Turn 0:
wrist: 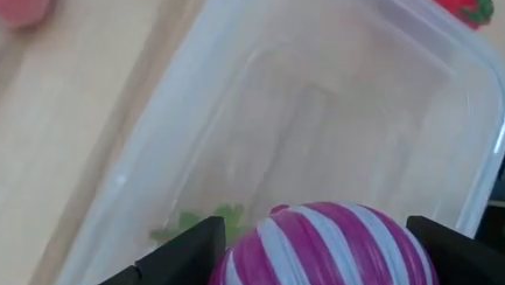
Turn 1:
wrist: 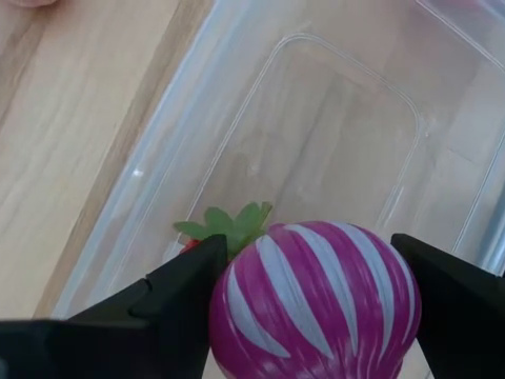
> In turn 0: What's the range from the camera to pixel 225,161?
Close to 0.171 m.
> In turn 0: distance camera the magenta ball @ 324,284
Its depth is about 0.066 m.
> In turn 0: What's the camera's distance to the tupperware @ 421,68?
I'd say 0.194 m.
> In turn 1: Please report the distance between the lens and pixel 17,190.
About 0.136 m.
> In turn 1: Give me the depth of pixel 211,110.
0.145 m, roughly.
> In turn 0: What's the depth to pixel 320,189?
The camera is 0.178 m from pixel 320,189.
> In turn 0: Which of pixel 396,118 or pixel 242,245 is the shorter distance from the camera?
Pixel 242,245 is closest.
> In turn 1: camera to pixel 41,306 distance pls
Its depth is about 0.138 m.
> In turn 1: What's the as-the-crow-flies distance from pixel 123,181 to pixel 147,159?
My estimate is 0.013 m.
